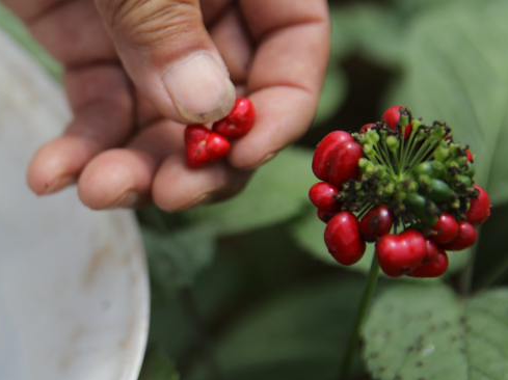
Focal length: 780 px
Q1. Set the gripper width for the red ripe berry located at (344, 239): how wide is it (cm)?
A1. Maybe 0.8 centimetres.

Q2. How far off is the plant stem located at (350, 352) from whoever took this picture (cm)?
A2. 22.0 centimetres or so.

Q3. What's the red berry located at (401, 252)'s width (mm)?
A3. Best guess: 12 millimetres.

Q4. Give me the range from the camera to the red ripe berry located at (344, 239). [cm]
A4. About 18.3 centimetres.

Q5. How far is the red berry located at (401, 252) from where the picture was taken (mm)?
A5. Close to 177 millimetres.

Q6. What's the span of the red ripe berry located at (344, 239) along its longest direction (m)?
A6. Roughly 0.012 metres at its longest.

